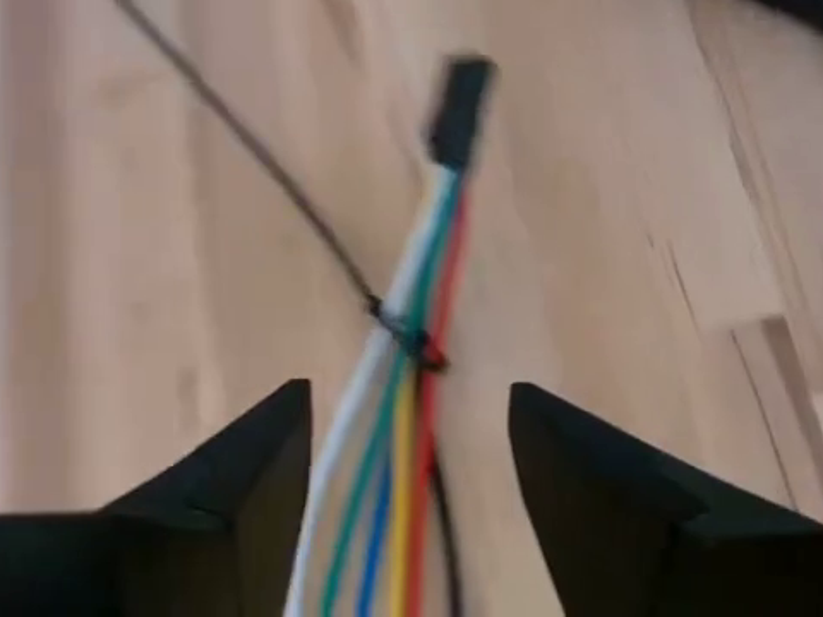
Query: To decrease the gap between the thin dark ziptie at (266, 163) and the small black connector at (456, 112) by moving only the thin dark ziptie at (266, 163), do I sweep it right or left in the image?
Result: Right.
Query: If this photo were mirrored horizontally, would the thin dark ziptie at (266, 163) appear to the left or right of the small black connector at (456, 112)?
Result: Right.
